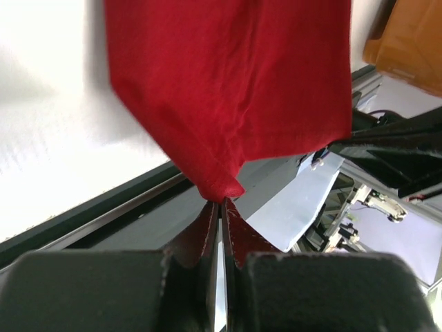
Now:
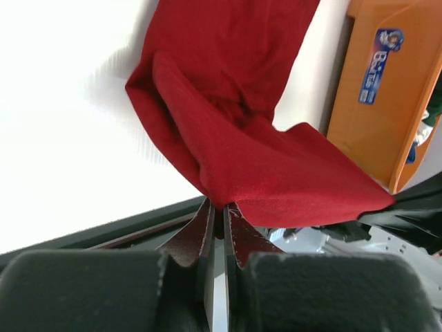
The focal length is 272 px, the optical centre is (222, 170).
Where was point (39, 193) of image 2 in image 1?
out of view
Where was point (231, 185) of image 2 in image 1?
moved
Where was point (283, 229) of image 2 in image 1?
[312, 155]
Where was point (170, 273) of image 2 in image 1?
on the gripper
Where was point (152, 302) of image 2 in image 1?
on the gripper
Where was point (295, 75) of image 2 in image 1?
out of view
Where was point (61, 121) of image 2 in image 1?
out of view
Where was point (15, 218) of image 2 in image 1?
out of view
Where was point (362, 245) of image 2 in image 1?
hidden
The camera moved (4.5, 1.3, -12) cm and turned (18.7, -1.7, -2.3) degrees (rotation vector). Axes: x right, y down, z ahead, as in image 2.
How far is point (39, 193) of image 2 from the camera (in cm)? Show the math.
Same point in image 1: out of view, so can't triangulate
Depth ≈ 21.7 cm
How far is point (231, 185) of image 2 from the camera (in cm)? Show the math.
Same point in image 1: it moved, so can't triangulate
Depth ≈ 14.6 cm
